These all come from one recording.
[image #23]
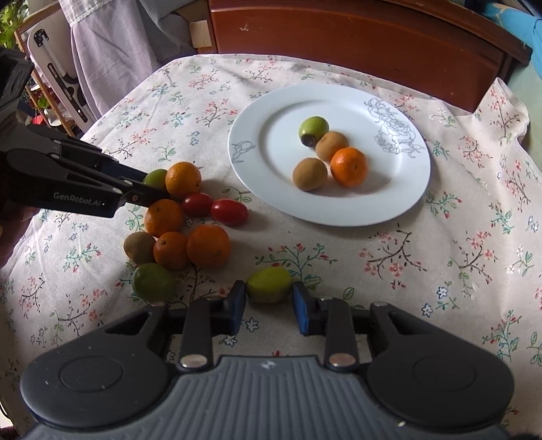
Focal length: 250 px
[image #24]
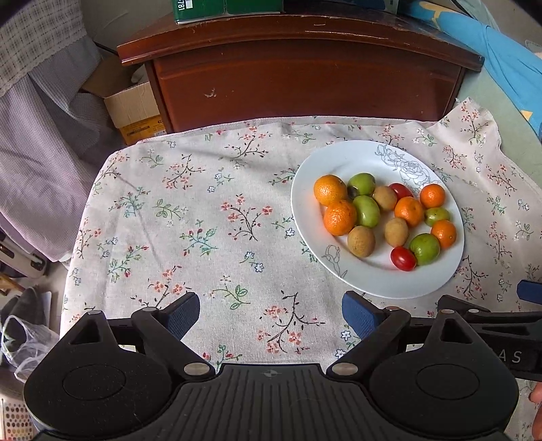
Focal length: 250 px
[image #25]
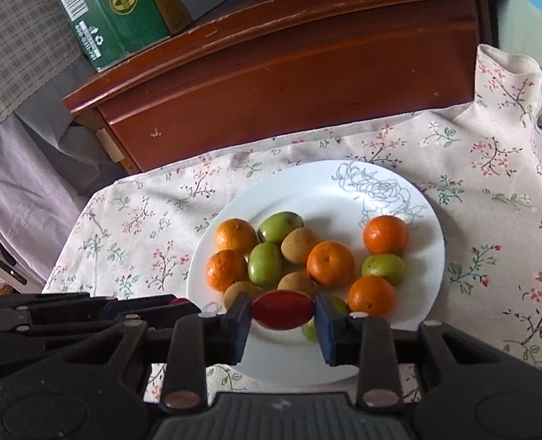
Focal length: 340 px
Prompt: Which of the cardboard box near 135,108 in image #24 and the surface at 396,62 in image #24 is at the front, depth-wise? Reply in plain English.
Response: The surface at 396,62 in image #24 is the nearer one.

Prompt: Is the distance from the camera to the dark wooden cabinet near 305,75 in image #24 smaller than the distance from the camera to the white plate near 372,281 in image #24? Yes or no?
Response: No.

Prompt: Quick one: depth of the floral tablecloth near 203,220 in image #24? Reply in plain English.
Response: It's 10.2 in away.

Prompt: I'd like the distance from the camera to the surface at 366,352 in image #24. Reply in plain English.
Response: 2.7 in from the camera.

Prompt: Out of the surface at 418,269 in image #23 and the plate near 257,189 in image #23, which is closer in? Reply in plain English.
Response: It's the surface at 418,269 in image #23.

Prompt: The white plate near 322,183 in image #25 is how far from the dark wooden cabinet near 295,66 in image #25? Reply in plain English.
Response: I'd say 4.6 in.

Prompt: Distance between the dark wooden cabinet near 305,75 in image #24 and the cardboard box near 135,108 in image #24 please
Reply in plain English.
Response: Straight line: 12.2 in.

